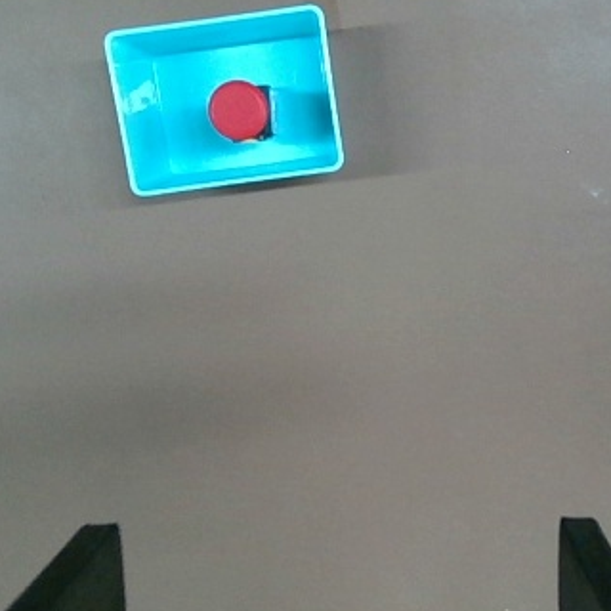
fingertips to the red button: 36 centimetres
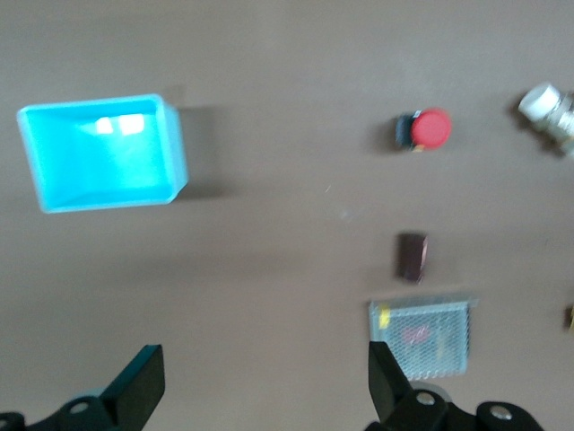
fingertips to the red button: 28 centimetres
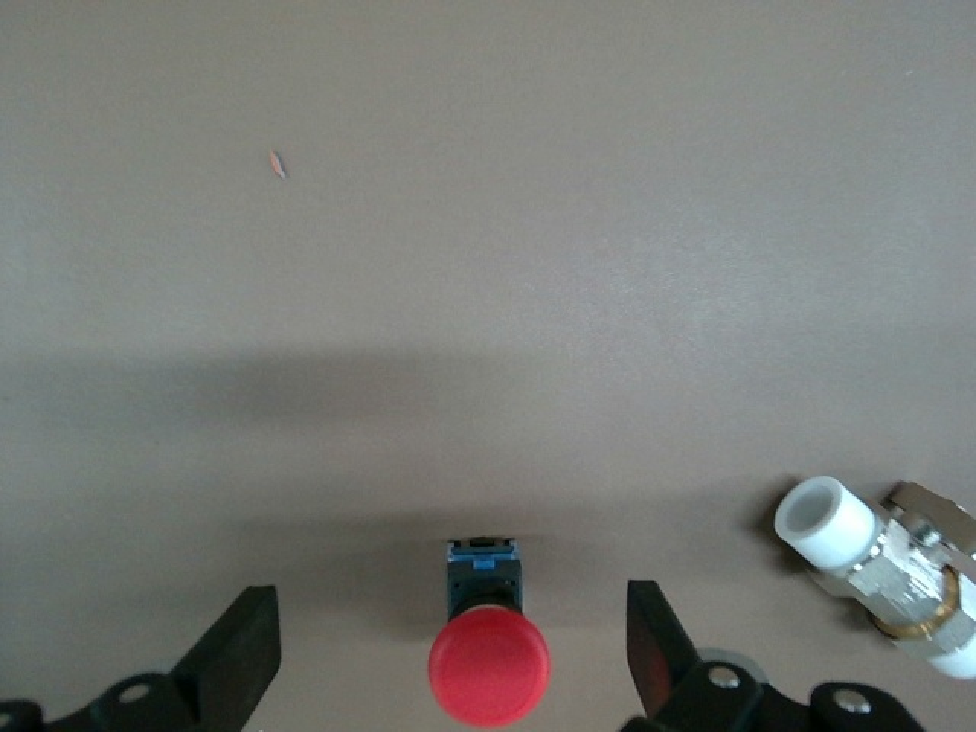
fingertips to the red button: 3 centimetres
